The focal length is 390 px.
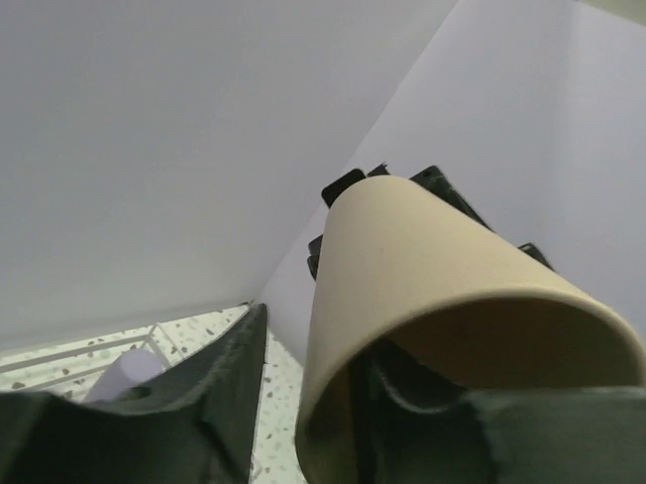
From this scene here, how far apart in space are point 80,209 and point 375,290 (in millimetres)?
538

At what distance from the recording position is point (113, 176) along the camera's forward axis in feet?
1.683

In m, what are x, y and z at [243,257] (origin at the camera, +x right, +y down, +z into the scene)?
(-0.191, 0.028, 0.878)

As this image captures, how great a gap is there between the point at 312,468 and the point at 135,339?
27.72 inches

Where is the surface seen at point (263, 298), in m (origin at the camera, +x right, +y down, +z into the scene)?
(-0.175, 0.143, 1.051)

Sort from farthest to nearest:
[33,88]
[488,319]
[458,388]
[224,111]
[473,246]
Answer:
1. [224,111]
2. [33,88]
3. [488,319]
4. [473,246]
5. [458,388]

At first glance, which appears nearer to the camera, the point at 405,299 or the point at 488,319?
the point at 405,299

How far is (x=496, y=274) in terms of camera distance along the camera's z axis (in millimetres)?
82

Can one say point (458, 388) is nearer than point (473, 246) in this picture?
Yes

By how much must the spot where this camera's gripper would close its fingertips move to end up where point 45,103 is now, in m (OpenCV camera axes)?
(-0.284, -0.171, 0.253)

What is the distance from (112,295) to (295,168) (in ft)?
1.332

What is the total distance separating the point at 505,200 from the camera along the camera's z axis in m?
0.774

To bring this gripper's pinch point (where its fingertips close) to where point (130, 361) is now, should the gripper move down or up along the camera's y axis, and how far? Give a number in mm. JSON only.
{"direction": "down", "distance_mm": 116}

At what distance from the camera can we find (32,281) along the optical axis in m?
0.526

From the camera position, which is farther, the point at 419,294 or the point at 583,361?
the point at 583,361

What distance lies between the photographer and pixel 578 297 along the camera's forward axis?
7.9 centimetres

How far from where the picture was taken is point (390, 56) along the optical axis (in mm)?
783

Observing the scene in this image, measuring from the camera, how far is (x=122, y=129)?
0.479 meters

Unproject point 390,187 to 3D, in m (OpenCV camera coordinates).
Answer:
(0.025, -0.024, 0.166)

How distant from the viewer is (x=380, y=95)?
0.847 meters

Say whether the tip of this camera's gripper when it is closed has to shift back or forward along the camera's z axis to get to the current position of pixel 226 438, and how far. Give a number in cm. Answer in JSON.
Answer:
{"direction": "back", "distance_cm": 6.5}

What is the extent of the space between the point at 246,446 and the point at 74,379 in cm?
60.2

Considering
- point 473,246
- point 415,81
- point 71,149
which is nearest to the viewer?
point 473,246

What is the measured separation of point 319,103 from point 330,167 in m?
0.196

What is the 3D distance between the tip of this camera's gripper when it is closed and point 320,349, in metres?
0.057

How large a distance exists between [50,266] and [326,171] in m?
0.556

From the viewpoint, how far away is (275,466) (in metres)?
0.655
